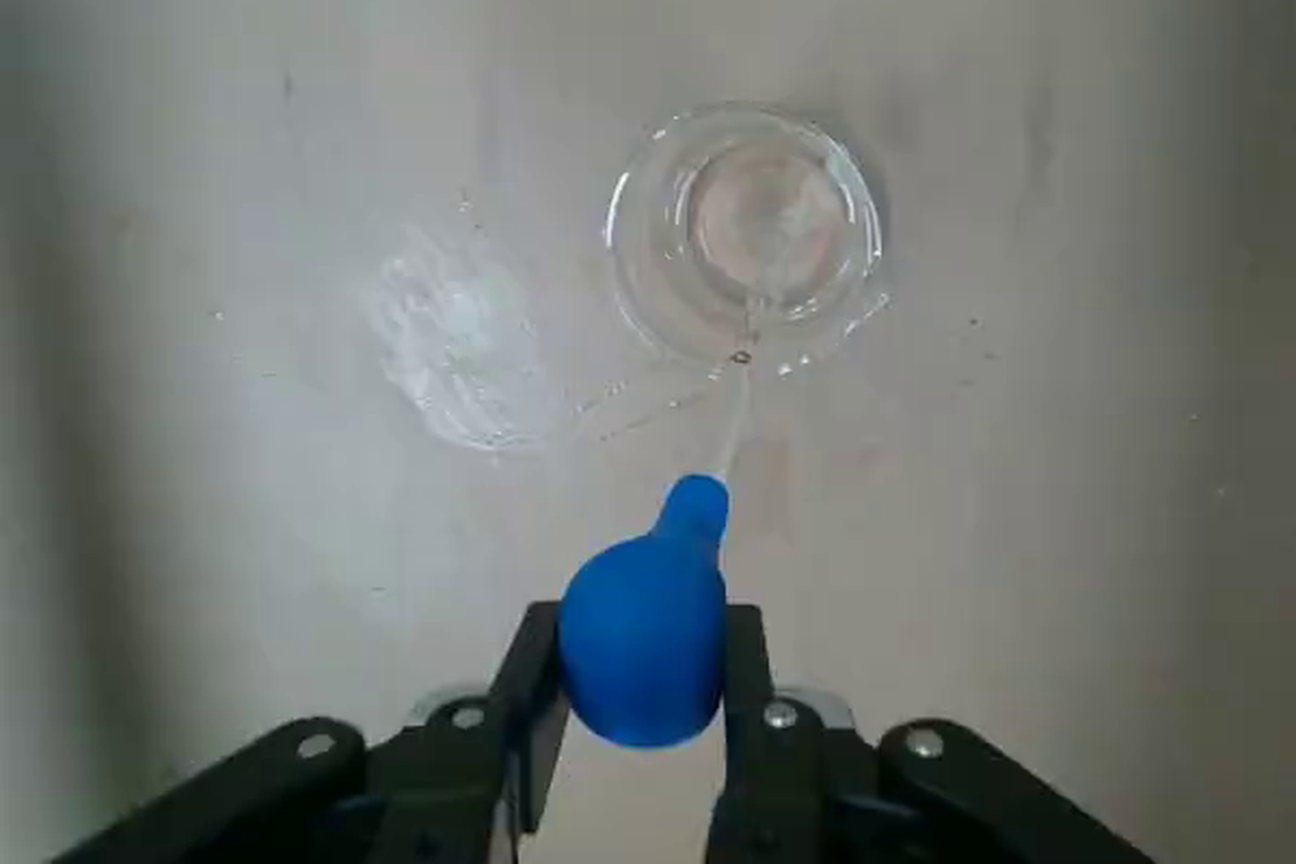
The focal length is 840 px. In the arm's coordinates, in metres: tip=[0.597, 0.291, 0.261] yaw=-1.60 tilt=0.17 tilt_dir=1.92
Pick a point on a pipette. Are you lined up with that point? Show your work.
Pipette: at (644, 644)
Spot straight below the gripper: (648, 642)
Gap right in the picture ≈ 0.005 m
Gap up in the picture ≈ 0.012 m
Picture right, in the arm's axes = (cos(yaw), sin(yaw)) = (cos(-1.60), sin(-1.60)) = (-0.029, -1.000)
Picture up, in the arm's axes = (-sin(yaw), cos(yaw)) = (1.000, -0.029)
Move = gap right × picture right + gap up × picture up = 0.005 × (-0.029, -1.000) + 0.012 × (1.000, -0.029) = (0.012, -0.005) m
Target = tip + move = (0.597, 0.291) + (0.012, -0.005) = (0.609, 0.286) m
Length of the move = √(0.012² + (-0.005)²) = 0.013 m
Lined up (within 0.02 m)? 0.013 < 0.02, so yes
